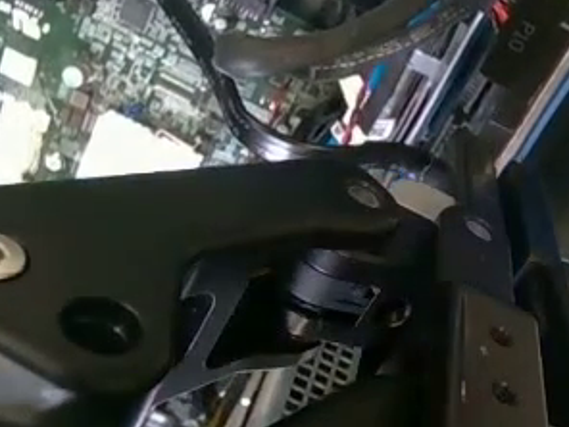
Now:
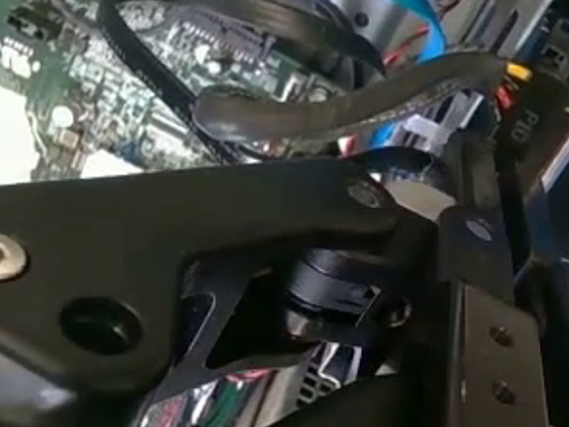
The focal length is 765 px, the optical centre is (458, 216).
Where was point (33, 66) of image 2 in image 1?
[43, 28]
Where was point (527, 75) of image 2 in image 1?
out of view
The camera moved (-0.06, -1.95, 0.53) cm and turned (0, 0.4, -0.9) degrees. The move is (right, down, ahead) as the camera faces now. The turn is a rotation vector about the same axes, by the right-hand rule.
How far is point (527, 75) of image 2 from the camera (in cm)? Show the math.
Same point in image 1: out of view, so can't triangulate
Depth ≈ 15.5 cm
